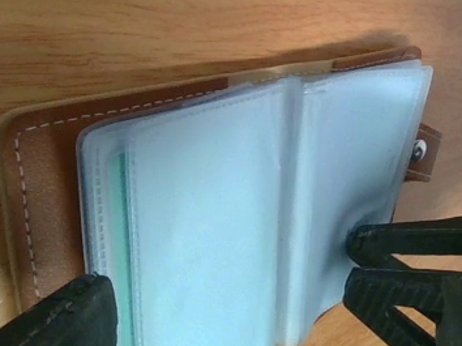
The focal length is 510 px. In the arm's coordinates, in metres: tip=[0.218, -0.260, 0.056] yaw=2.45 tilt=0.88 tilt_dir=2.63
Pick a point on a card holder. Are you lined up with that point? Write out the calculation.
Card holder: at (222, 203)
Spot straight below the gripper: (160, 240)
Error right in the picture ~ 0.020 m
Error up in the picture ~ 0.001 m
Picture right, in the arm's axes = (cos(yaw), sin(yaw)) = (cos(2.45), sin(2.45)) = (-0.770, 0.638)
Picture up, in the arm's axes = (-sin(yaw), cos(yaw)) = (-0.638, -0.770)
Move = error right * picture right + error up * picture up = 0.020 * (-0.770, 0.638) + 0.001 * (-0.638, -0.770) = (-0.016, 0.012) m
Target = tip + move = (0.218, -0.260) + (-0.016, 0.012) = (0.202, -0.248) m
Distance to move = sqrt((-0.016)**2 + 0.012**2) = 0.02000 m
Lined up (within 0.02 m)? 0.02000 >= 0.02, so no
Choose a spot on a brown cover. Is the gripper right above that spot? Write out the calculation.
Brown cover: at (34, 135)
Spot straight below the gripper: (160, 240)
Error right in the picture ~ -0.021 m
Error up in the picture ~ 0.029 m
Picture right, in the arm's axes = (cos(yaw), sin(yaw)) = (cos(2.45), sin(2.45)) = (-0.770, 0.638)
Picture up, in the arm's axes = (-sin(yaw), cos(yaw)) = (-0.638, -0.770)
Move = error right * picture right + error up * picture up = -0.021 * (-0.770, 0.638) + 0.029 * (-0.638, -0.770) = (-0.002, -0.036) m
Target = tip + move = (0.218, -0.260) + (-0.002, -0.036) = (0.216, -0.296) m
Distance to move = sqrt((-0.002)**2 + (-0.036)**2) = 0.036 m
Lined up (within 0.02 m)? 0.036 >= 0.02, so no
